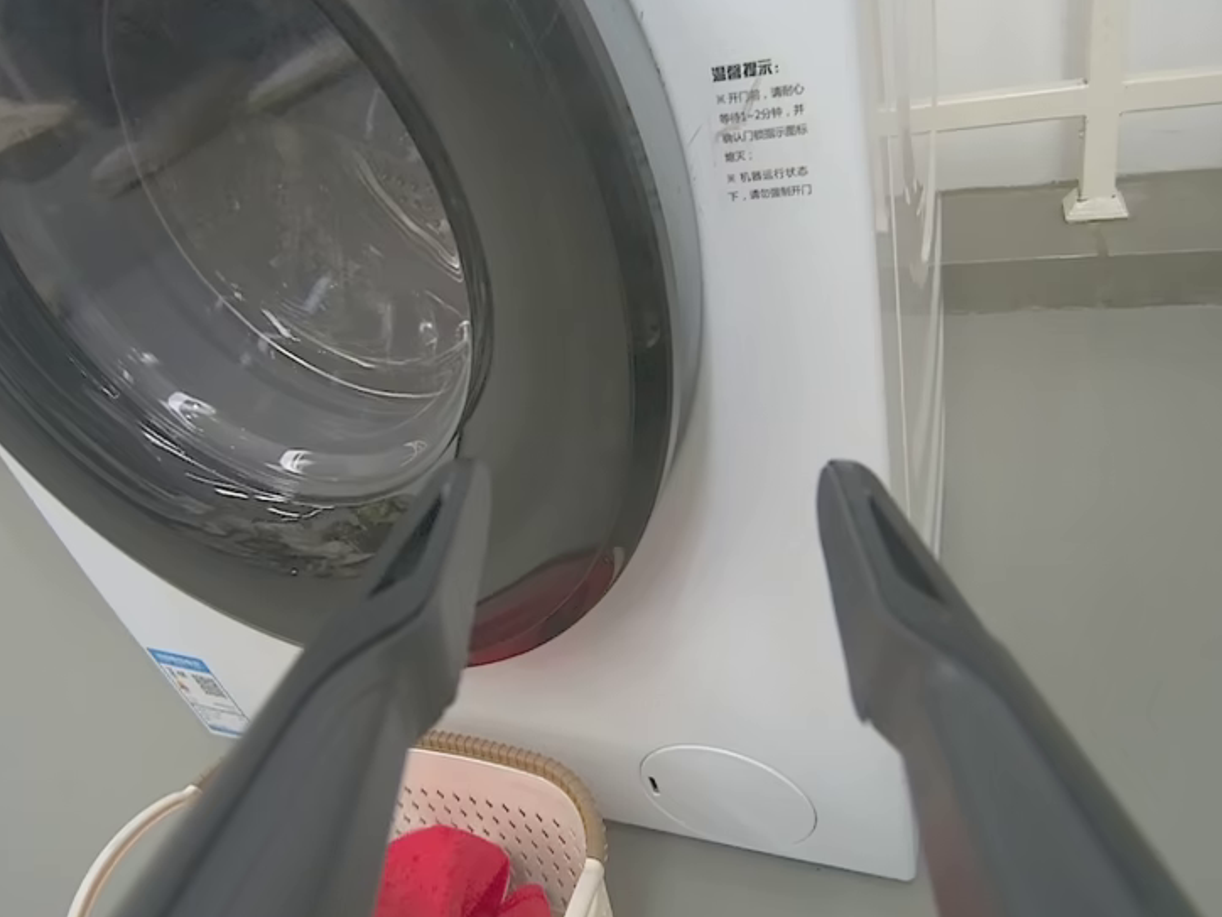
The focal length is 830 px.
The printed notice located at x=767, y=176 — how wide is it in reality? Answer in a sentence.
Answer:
The span of the printed notice located at x=767, y=176 from edge to edge is 1.1 in.
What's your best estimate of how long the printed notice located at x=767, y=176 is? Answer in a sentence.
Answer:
Lengthwise, the printed notice located at x=767, y=176 comes in at around 1.7 in.
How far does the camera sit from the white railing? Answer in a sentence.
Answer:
From the lens, the white railing is about 36.0 in away.
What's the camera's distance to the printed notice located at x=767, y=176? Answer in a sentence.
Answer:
Along the camera's viewing axis, the printed notice located at x=767, y=176 is 10.5 in out.
